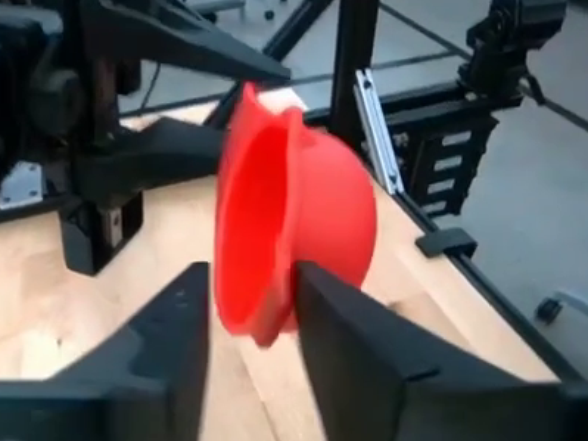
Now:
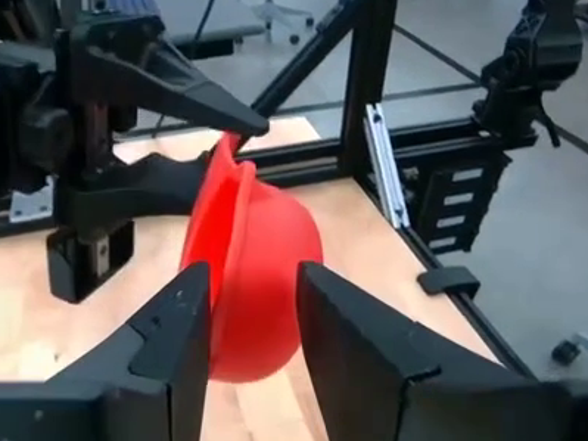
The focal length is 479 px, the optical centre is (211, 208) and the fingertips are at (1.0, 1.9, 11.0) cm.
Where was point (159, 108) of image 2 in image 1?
[174, 60]
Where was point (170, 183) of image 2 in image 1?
[184, 145]
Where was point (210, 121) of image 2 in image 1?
[227, 70]
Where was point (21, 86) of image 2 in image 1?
[26, 48]
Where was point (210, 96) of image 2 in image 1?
[223, 45]
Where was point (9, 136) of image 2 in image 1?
[16, 105]
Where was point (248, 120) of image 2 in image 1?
[267, 68]
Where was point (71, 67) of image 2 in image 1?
[82, 22]
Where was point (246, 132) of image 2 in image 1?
[265, 81]
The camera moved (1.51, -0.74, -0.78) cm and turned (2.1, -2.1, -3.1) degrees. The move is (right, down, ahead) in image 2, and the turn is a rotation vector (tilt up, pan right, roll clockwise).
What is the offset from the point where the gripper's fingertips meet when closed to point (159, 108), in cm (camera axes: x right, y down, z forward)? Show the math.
Same point in image 1: (174, 60)
Lens distortion: small
With the camera's turn undone = (174, 60) rotated by (-2.1, 2.1, 3.1) degrees = (199, 78)
Parallax in x = 199 - 159 = 40 px
Pixels from centre = 199 - 211 = -12 px
Depth = (focal length * move right - pixels from centre * move ahead) / parallax = (479 * 1.51 - (-12) * (-0.78)) / 40 = (723.29 - 9.36) / 40 = 713.93 / 40 = 17.8 cm
Right of the camera = (x - centre x) * depth / focal length = (159 - 211) * 17.8 / 479 = -1.9 cm
Down from the camera = (y - centre y) * depth / focal length = (108 - 208) * 17.8 / 479 = -3.7 cm
From the fingertips = (right, down, depth) - fingertips = (-1.9, -3.7, 17.8) - (1.0, 1.9, 11.0) = (-2.9, -5.6, 6.8) cm
If I closed now, would that point be between the fingertips? no
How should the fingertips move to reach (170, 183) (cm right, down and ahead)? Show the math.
Same point in image 1: (184, 145)
Lens distortion: small
With the camera's turn undone = (184, 145) rotated by (-2.1, 2.1, 3.1) degrees = (205, 162)
Parallax in x = 205 - 170 = 35 px
Pixels from centre = 205 - 211 = -6 px
Depth = (focal length * move right - pixels from centre * move ahead) / parallax = (479 * 1.51 - (-6) * (-0.78)) / 35 = (723.29 - 4.68) / 35 = 718.61 / 35 = 20.5 cm
Right of the camera = (x - centre x) * depth / focal length = (170 - 211) * 20.5 / 479 = -1.8 cm
Down from the camera = (y - centre y) * depth / focal length = (183 - 208) * 20.5 / 479 = -1.1 cm
From the fingertips = (right, down, depth) - fingertips = (-1.8, -1.1, 20.5) - (1.0, 1.9, 11.0) = (-2.8, -3.0, 9.5) cm
If I closed now, would that point be between the fingertips? no
